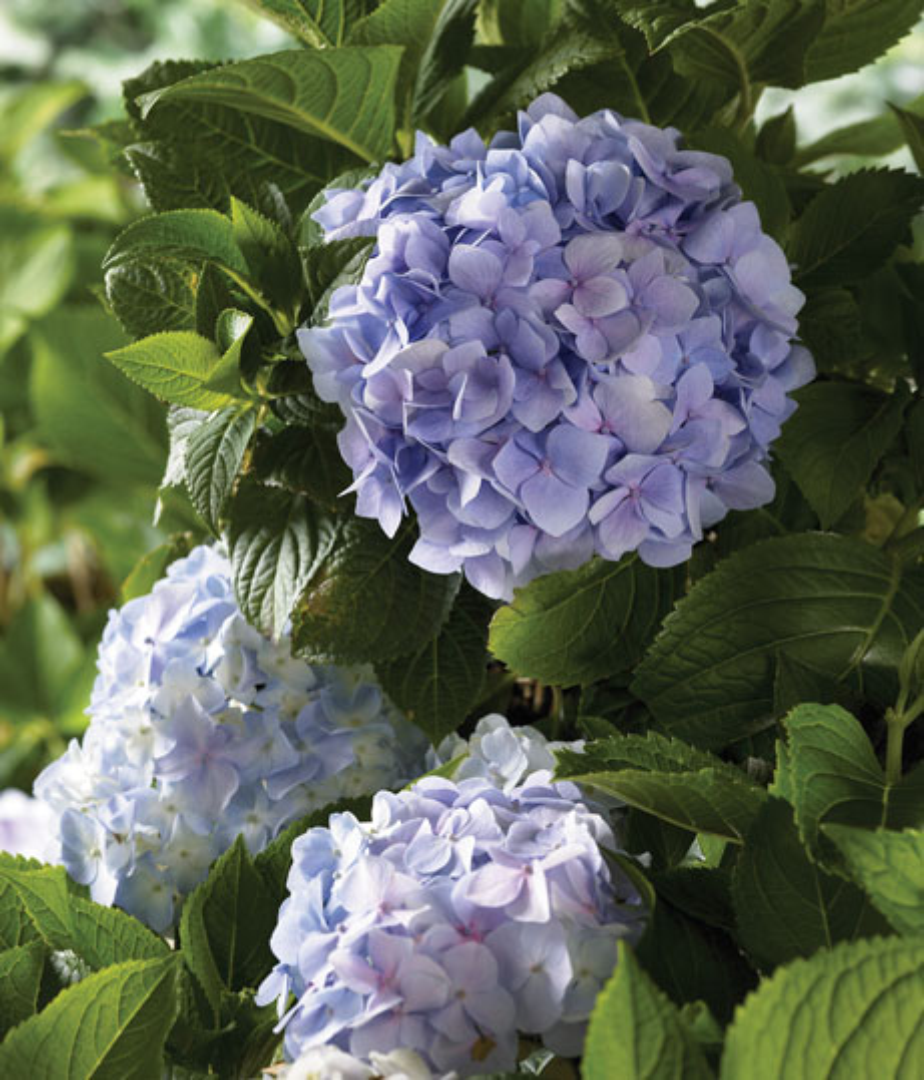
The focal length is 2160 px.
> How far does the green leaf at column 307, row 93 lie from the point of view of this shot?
32.5 in.
